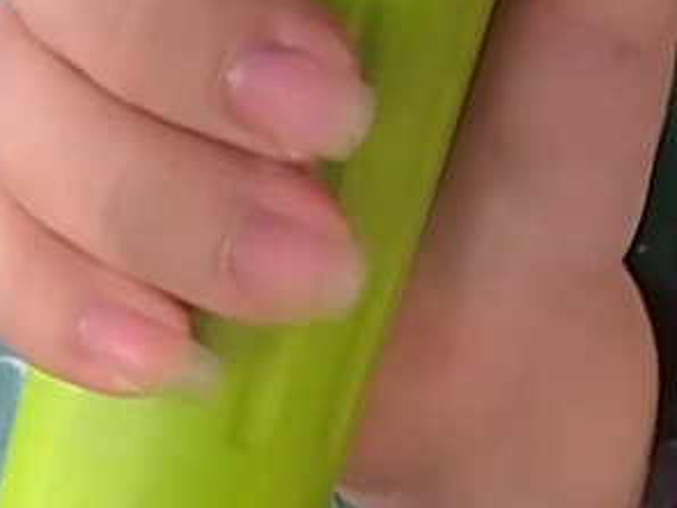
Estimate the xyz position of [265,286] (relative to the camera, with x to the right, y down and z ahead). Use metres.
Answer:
(-0.007, 0.003, 0.139)

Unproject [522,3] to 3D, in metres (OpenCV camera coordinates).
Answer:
(0.021, -0.029, 0.166)

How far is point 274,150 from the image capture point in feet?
0.45

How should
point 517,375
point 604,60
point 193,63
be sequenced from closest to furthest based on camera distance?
point 193,63 → point 604,60 → point 517,375

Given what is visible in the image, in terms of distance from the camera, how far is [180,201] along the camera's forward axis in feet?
0.45

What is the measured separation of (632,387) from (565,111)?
0.199 ft

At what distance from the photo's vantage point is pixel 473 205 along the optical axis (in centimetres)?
17.6

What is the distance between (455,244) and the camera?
0.18 metres

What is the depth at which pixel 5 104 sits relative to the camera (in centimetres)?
14.4

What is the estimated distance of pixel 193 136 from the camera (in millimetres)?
137

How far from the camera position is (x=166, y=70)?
0.13 m

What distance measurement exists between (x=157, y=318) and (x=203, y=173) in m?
0.02

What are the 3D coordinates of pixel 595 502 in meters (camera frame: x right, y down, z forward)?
(0.040, 0.039, 0.218)

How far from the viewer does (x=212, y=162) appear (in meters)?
0.14

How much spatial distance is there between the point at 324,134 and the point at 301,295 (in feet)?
0.05

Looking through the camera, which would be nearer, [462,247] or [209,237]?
[209,237]

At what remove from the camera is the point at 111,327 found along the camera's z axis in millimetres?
140

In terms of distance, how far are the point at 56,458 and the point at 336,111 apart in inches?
2.11

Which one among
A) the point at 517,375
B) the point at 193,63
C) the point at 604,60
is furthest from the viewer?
the point at 517,375

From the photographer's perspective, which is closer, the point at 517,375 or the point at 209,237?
the point at 209,237

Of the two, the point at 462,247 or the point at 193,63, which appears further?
the point at 462,247
